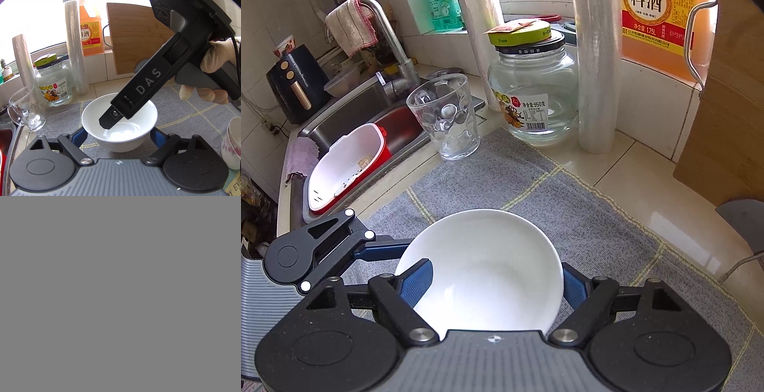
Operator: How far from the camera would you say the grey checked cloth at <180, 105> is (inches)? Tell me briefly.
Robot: Close to 11.0 inches.
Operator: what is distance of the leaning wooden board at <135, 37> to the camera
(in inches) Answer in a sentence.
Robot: I'd estimate 12.4 inches.
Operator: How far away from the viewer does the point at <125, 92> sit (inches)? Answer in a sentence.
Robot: It's roughly 3.0 inches from the lens.
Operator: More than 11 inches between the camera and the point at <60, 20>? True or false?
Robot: true
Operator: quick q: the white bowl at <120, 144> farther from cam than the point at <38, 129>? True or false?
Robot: false
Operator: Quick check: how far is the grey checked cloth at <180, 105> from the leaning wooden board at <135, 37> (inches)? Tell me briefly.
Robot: 9.8 inches or so.
